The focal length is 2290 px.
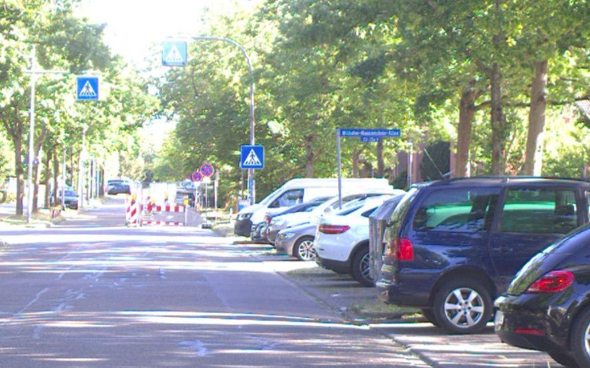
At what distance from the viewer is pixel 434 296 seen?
84.4 ft

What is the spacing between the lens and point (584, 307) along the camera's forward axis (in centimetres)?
1904

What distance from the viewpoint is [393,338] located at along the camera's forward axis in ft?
83.2

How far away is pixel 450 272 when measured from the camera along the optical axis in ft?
84.2

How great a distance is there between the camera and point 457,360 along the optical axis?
2139 centimetres

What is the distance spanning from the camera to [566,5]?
3038 centimetres

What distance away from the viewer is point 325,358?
70.7 feet

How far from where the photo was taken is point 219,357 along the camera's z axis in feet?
70.0
